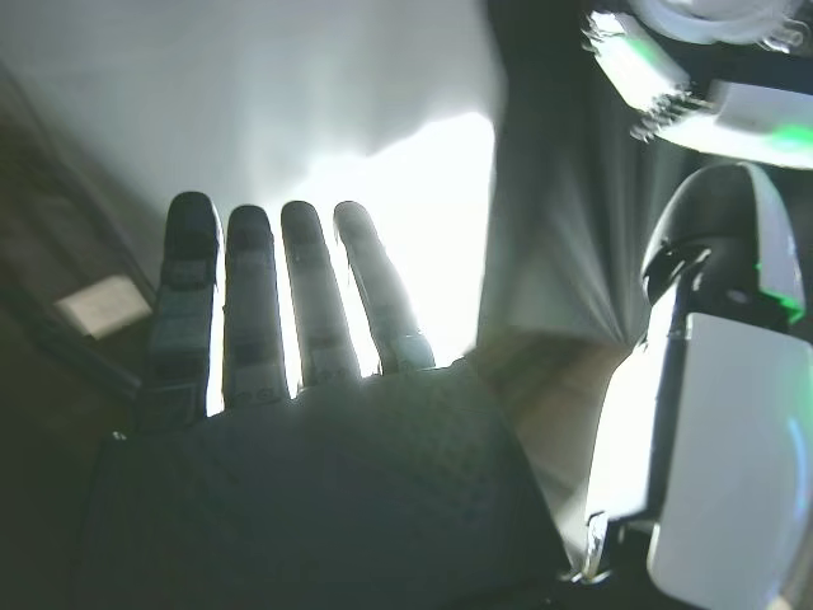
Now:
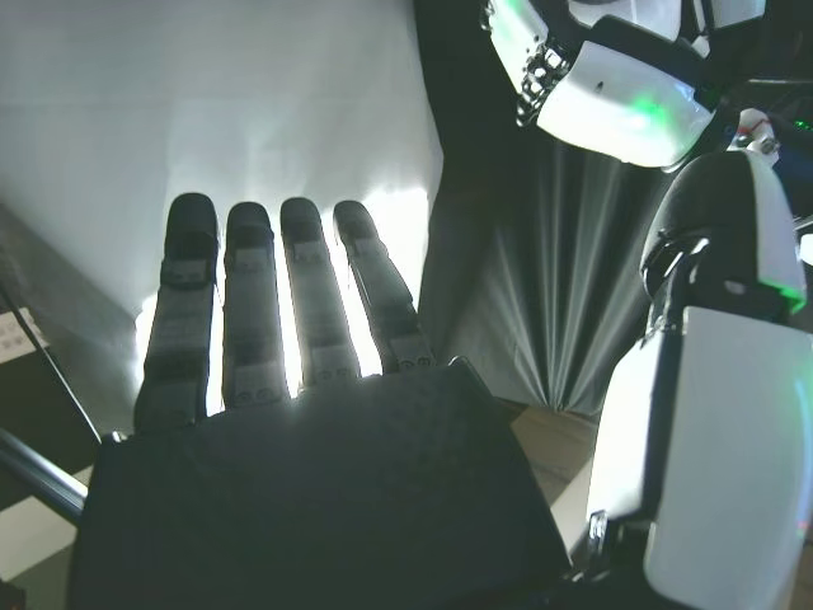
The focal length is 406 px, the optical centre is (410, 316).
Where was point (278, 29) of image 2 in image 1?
out of view
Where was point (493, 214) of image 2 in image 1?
[557, 147]
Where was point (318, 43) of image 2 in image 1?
out of view
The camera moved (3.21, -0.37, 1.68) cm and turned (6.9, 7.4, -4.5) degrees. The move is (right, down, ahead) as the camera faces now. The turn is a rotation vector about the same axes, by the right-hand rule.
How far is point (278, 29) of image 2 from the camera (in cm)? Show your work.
Same point in image 1: out of view, so can't triangulate
Depth by eye ≈ 39.7 cm
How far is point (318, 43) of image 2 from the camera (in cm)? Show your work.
Same point in image 1: out of view, so can't triangulate
Depth by eye ≈ 43.0 cm
